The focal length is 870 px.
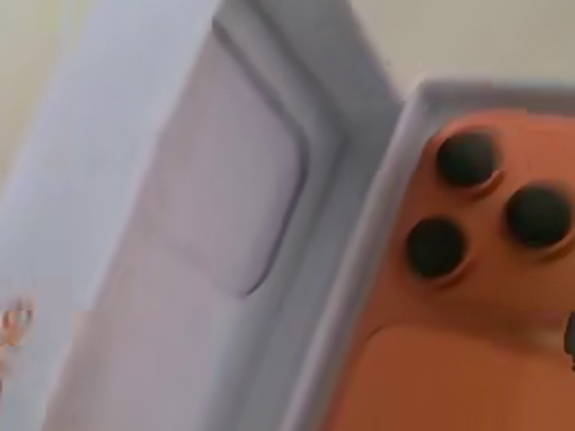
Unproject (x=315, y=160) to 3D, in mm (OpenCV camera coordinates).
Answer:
(7, -14, 227)

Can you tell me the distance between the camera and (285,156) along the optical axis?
0.733 ft

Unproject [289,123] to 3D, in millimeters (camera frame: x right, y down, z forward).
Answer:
(0, -23, 221)

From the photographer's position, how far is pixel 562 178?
0.177 meters

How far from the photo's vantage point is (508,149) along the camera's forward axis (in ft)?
0.605

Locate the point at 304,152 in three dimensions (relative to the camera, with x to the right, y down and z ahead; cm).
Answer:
(0.4, -1.6, 22.6)

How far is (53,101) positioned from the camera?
17.4 cm

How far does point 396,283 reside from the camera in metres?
0.185

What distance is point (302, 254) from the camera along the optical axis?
0.740ft

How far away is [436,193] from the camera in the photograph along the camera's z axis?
0.189 meters

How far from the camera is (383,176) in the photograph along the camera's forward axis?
206mm

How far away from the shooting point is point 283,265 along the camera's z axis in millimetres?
224
